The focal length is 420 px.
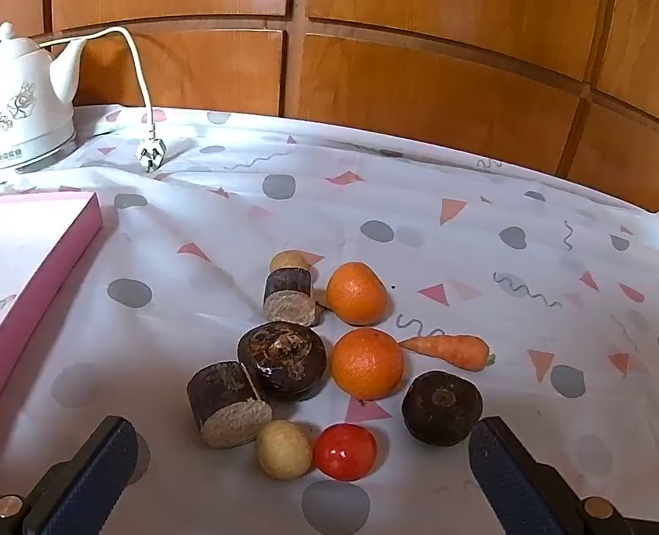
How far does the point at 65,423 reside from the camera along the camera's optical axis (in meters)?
0.165

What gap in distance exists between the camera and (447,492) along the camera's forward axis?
0.171m

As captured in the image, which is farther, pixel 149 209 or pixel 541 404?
pixel 149 209

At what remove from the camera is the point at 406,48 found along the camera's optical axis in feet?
1.453

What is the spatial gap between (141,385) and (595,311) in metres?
0.355

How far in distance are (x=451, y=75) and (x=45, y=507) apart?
1.733 feet

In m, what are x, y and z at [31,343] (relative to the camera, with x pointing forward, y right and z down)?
(0.200, -0.179, 0.043)

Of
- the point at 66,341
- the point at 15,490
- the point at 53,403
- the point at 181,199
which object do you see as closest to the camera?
the point at 15,490

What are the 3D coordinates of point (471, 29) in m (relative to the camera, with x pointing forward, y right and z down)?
(0.415, 0.171, -0.284)

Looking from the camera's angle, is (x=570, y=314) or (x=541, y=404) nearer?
(x=541, y=404)

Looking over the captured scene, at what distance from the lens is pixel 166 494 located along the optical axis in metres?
0.150

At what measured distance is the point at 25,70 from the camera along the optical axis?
0.343m

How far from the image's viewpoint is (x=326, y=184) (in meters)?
0.375

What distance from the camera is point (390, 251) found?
0.338m

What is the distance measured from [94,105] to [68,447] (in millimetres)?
515

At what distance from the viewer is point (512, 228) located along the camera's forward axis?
373mm

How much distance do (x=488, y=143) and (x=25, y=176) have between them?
55.9 cm

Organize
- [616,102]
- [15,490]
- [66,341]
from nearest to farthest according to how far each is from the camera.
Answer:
[15,490] < [66,341] < [616,102]

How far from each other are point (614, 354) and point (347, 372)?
0.229 m

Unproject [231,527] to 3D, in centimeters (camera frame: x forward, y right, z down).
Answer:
(14.3, -3.9, 10.7)

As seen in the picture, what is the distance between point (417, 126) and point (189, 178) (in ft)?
0.940

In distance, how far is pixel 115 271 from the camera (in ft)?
0.856

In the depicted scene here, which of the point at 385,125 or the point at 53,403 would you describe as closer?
the point at 53,403
